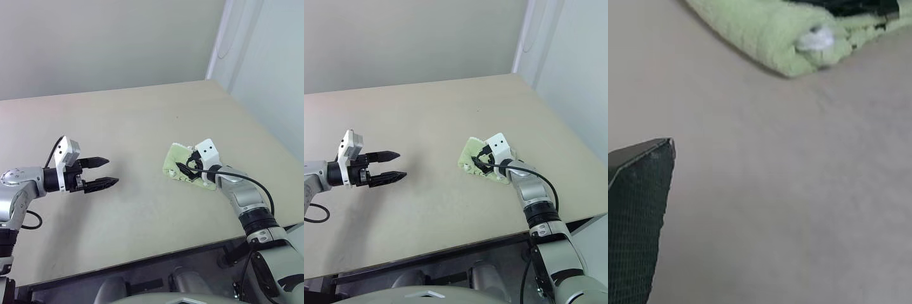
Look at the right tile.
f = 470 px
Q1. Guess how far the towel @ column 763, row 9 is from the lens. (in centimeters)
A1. The camera is 25.9 centimeters from the towel @ column 763, row 9.

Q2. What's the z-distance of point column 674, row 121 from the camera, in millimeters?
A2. 239 millimeters.

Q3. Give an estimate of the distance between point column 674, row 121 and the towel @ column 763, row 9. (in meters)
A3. Around 0.082 meters.

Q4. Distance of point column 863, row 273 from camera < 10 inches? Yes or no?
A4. Yes

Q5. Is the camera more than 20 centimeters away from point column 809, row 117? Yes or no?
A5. Yes

